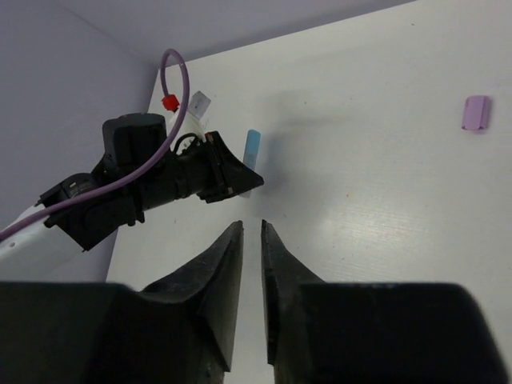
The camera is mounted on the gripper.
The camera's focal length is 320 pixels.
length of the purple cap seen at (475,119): 4.3 cm
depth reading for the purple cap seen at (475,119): 36.2 cm
